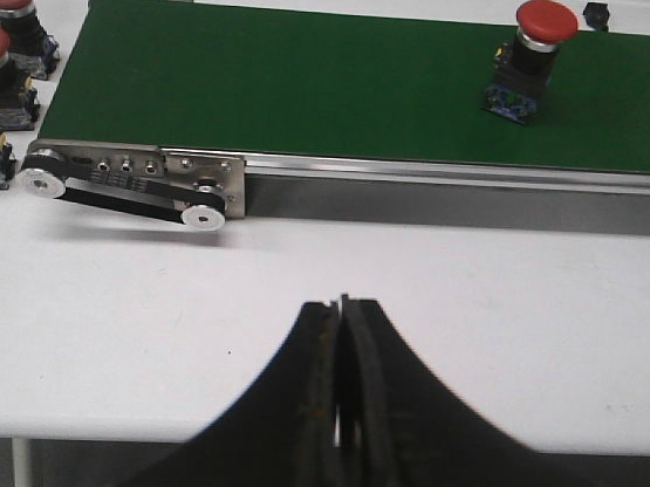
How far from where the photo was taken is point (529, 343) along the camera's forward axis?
38.2cm

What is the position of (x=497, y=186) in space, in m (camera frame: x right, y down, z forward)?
(0.117, -0.039, 0.386)

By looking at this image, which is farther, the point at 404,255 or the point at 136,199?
the point at 404,255

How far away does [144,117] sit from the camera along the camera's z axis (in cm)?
37.2

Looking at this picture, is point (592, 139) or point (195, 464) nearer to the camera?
point (195, 464)

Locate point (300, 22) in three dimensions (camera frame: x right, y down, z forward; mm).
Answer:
(-19, -171, 436)

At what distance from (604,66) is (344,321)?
411 millimetres

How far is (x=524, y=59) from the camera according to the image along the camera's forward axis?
1.203 ft

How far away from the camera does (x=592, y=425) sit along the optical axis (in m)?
0.356

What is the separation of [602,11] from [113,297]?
0.537m

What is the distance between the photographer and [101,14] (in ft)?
1.388

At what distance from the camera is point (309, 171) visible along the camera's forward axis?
0.375 meters

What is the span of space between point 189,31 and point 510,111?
24.0 cm

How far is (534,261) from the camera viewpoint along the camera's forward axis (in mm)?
417

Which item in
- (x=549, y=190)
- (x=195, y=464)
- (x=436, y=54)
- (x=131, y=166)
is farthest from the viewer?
(x=436, y=54)

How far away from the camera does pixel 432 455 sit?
2.62 inches

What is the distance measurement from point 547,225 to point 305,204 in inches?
7.30

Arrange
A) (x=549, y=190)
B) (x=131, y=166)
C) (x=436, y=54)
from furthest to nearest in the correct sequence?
(x=436, y=54)
(x=549, y=190)
(x=131, y=166)

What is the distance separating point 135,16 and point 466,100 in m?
0.253

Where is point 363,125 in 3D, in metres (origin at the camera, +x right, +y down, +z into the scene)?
(0.026, -0.079, 0.383)

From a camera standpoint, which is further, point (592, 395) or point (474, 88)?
point (474, 88)

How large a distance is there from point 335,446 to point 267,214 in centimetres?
35.0

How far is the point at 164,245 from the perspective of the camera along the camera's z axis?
1.322 ft
